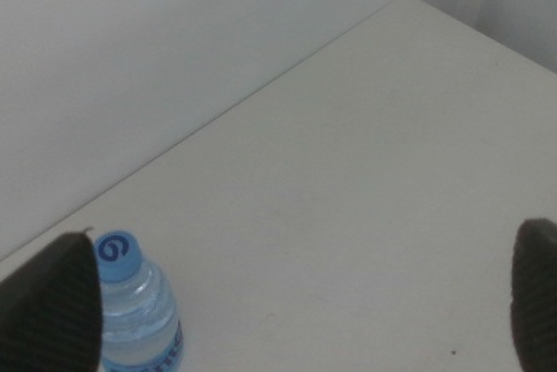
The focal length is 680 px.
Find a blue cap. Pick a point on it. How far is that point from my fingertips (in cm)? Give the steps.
Where the fingertips would meet: at (311, 268), depth ≈ 11.9 cm
Blue cap: at (114, 246), depth ≈ 46.0 cm
Forward = object depth - fingertip depth = 46.0 - 11.9 = 34.1 cm
Right of the fingertips ≈ -12.3 cm
Down from the fingertips ≈ 6.7 cm
Straight-line distance = √(forward² + right² + down²) = √(34.1² + (-12.3)² + 6.7²) = 36.9 cm
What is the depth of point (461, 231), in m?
0.66
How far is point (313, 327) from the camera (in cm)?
59.3
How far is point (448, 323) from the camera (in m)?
0.59
